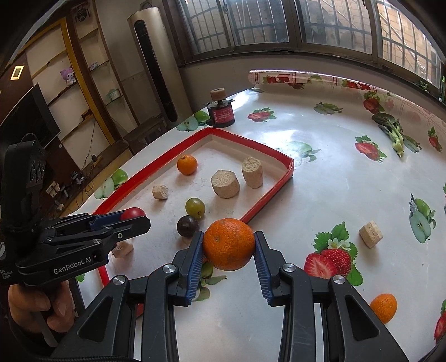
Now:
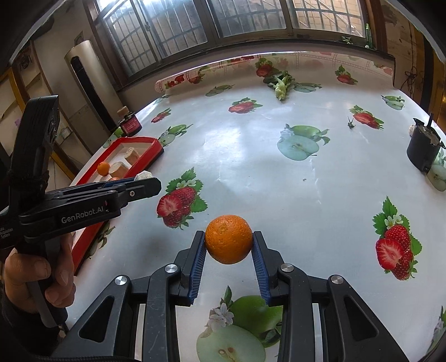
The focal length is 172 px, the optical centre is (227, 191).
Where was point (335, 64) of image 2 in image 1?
[429, 124]
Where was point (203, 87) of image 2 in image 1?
[305, 97]
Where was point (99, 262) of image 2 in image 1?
[192, 322]
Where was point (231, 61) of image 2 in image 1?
[347, 83]
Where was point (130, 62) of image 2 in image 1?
[198, 40]
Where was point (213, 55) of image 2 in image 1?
[294, 58]
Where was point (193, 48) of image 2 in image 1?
[271, 44]
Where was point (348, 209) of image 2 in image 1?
out of view
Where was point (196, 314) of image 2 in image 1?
out of view
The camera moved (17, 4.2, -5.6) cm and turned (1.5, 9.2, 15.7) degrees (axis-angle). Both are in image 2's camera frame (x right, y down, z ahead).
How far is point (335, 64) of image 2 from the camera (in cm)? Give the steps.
In image 1: (429, 124)
Lens distortion: too large to triangulate
Estimated depth ≈ 34.7 cm
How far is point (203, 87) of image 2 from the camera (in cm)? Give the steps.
In image 1: (305, 97)
Lens distortion: too large to triangulate
Estimated depth ≈ 52.1 cm
